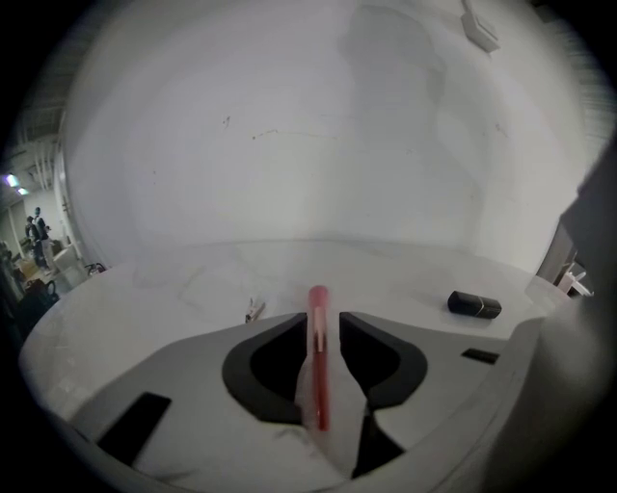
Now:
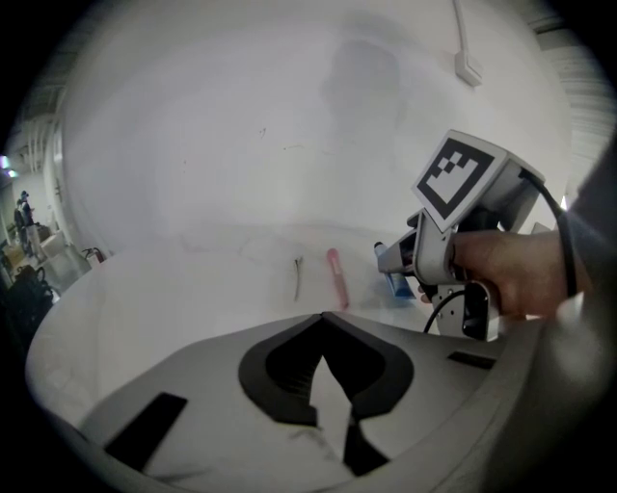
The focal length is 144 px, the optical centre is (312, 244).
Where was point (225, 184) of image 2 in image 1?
[191, 192]
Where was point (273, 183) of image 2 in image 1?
[244, 185]
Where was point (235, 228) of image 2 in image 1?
[198, 249]
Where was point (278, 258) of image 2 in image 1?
[228, 304]
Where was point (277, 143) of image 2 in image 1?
[244, 131]
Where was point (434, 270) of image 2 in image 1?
moved
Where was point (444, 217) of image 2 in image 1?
moved
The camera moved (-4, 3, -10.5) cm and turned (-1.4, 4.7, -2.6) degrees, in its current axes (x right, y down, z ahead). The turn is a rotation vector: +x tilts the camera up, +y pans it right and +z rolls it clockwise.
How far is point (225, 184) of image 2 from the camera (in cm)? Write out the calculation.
Same point in image 1: (191, 192)
Lens distortion: too large to triangulate
Depth: about 31.5 cm
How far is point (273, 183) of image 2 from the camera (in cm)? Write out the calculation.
Same point in image 1: (244, 185)
Lens distortion: too large to triangulate
Depth: about 32.0 cm
